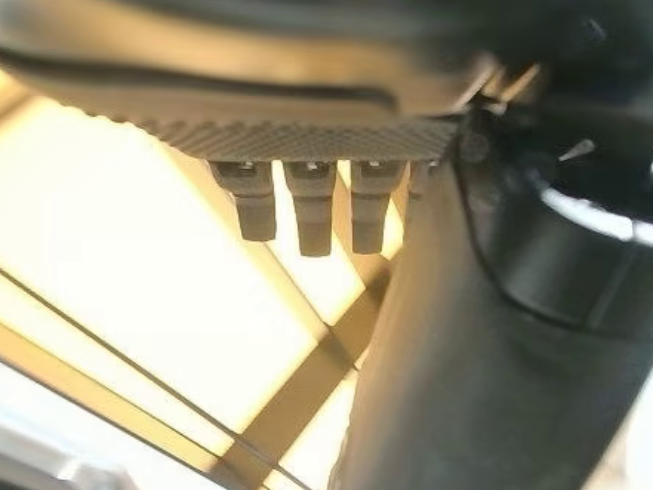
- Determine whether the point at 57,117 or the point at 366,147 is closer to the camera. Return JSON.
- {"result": "point at 366,147"}
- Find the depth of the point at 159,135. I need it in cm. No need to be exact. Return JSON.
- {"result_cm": 7}
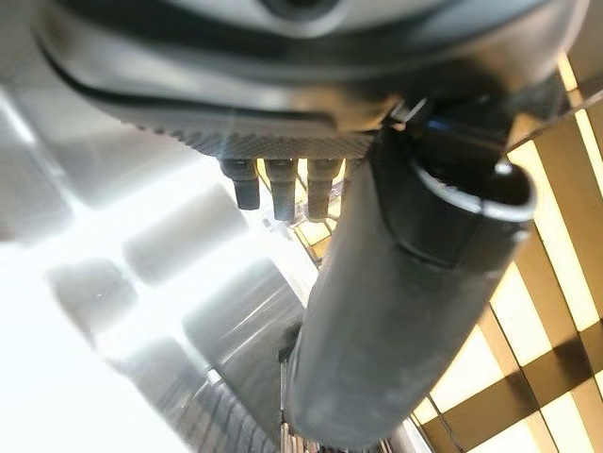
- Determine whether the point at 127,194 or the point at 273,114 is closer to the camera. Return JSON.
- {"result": "point at 273,114"}
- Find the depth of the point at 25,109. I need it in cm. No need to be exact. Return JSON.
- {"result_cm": 39}
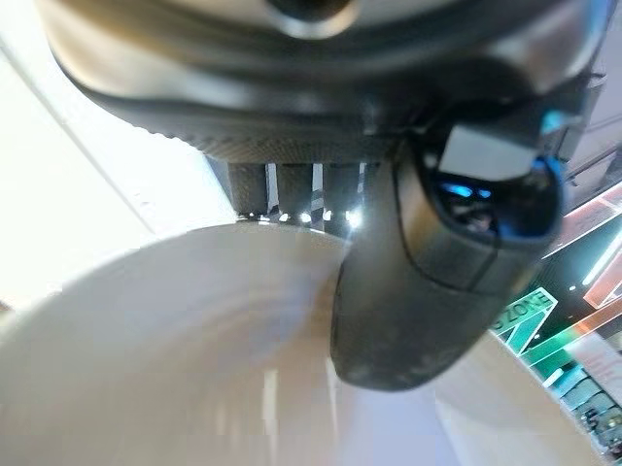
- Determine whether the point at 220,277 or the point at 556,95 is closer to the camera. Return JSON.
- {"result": "point at 556,95"}
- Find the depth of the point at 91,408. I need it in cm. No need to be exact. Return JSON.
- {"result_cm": 8}
